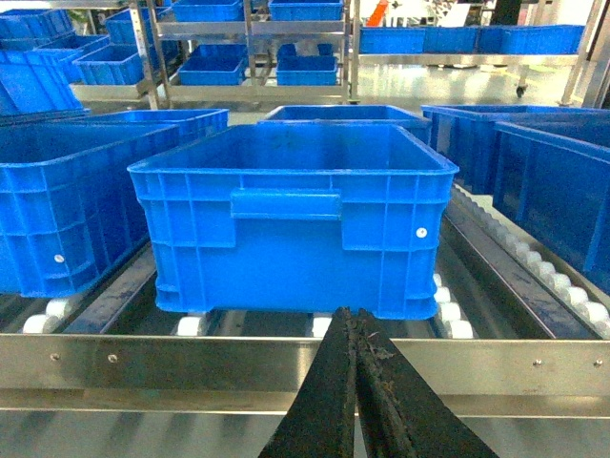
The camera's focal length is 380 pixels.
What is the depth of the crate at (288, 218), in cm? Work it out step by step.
Real size ≈ 29.0 cm
Edges: (145, 214), (440, 223)
Size in the image = sqrt((440 - 145)^2 + (223 - 214)^2) = 295 px
Distance from the camera = focal length * real size / size in the image = 380 * 29.0 / 295 = 37.4 cm
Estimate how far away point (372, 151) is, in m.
0.754
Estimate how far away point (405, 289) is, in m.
0.393
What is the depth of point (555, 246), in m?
0.585
